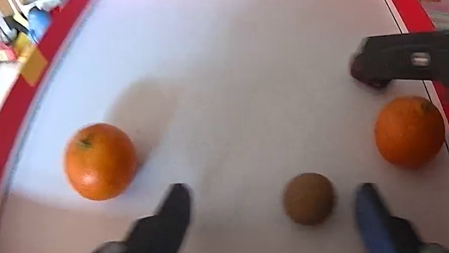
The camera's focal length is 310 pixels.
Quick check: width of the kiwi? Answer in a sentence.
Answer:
The kiwi measures 21 millimeters across.
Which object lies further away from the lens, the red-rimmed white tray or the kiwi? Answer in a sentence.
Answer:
Of the red-rimmed white tray and the kiwi, the camera is farther from the red-rimmed white tray.
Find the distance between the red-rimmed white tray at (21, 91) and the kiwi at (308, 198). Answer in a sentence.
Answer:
The red-rimmed white tray and the kiwi sit about 180 millimeters from each other.
